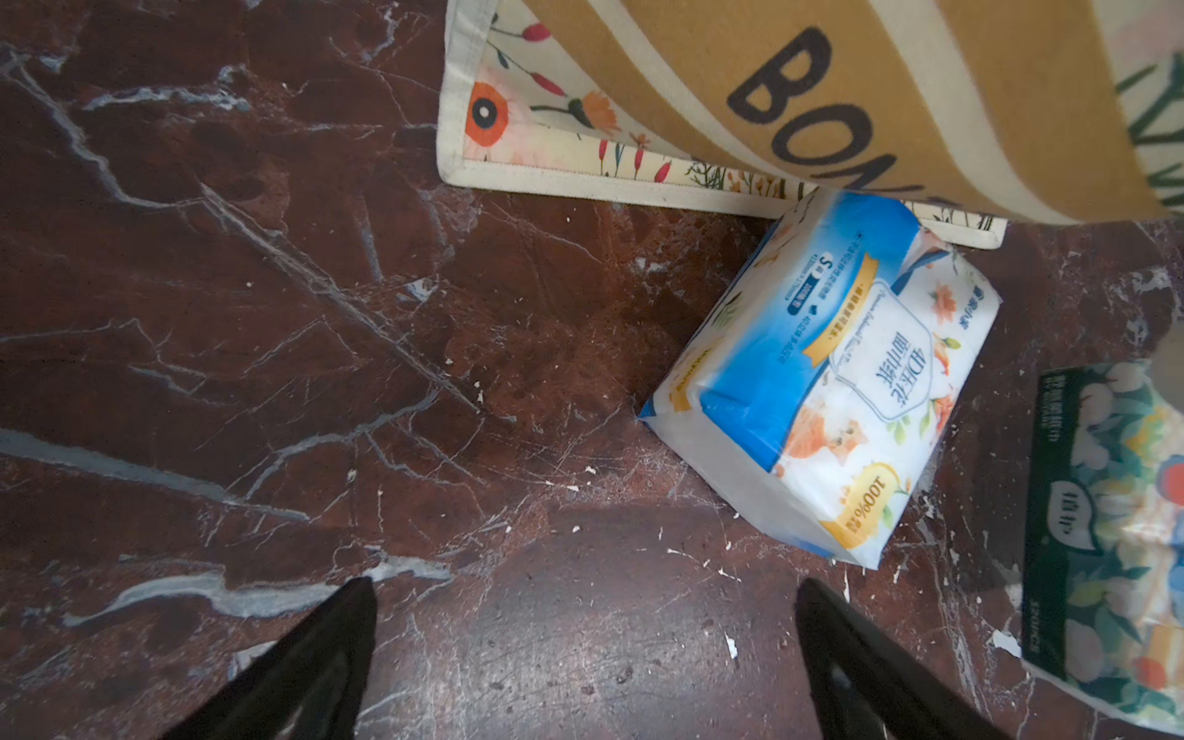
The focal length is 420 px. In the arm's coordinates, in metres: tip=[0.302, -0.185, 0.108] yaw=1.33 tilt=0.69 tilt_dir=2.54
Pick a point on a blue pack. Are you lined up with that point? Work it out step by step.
Blue pack: at (826, 377)
Going straight down, the gripper lands at: (529, 524)
Gap right in the image ≈ 0.095 m
Gap up in the image ≈ 0.056 m
Image right, in the arm's axes = (cos(yaw), sin(yaw)) = (cos(1.33), sin(1.33)) = (0.238, 0.971)
Image up, in the arm's axes = (-sin(yaw), cos(yaw)) = (-0.971, 0.238)
Move = gap right * image right + gap up * image up = 0.095 * (0.238, 0.971) + 0.056 * (-0.971, 0.238) = (-0.032, 0.106) m
New position = tip + move = (0.302, -0.185) + (-0.032, 0.106) = (0.270, -0.079) m
Length of the move = sqrt((-0.032)^2 + 0.106^2) = 0.111 m
Lined up (within 0.02 m)? 0.111 >= 0.02, so no
